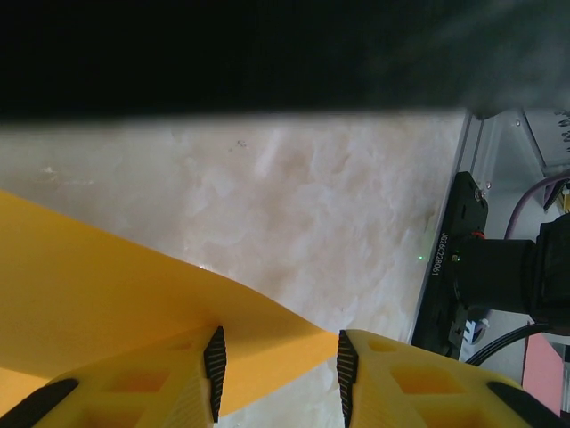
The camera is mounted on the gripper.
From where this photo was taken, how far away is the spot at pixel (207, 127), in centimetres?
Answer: 17.4
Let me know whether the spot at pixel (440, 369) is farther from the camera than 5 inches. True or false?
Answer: false
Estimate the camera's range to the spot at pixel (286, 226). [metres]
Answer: 0.205
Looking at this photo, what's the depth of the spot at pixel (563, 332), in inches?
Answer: 9.9
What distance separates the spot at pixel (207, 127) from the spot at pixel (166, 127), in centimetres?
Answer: 2.1
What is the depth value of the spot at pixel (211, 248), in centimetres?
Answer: 17.2
